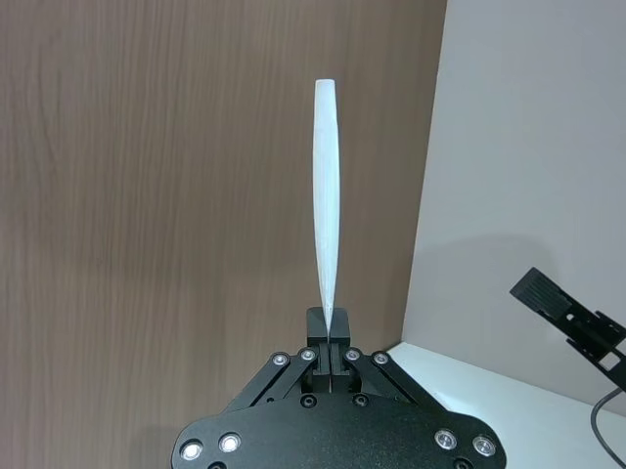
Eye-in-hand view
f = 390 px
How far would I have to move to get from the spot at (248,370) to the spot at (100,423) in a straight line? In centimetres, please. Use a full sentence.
The 3D distance between the spot at (248,370) and the spot at (100,423) comes to 18.3 cm.
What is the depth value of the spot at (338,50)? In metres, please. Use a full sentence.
The estimated depth of the spot at (338,50) from the camera is 0.536 m.
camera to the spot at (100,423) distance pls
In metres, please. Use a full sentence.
The spot at (100,423) appears at a camera distance of 0.350 m.
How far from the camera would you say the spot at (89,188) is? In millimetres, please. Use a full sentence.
The distance between the lens and the spot at (89,188) is 325 mm.
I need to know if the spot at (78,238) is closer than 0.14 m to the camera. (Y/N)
N
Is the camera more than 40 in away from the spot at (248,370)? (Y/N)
N
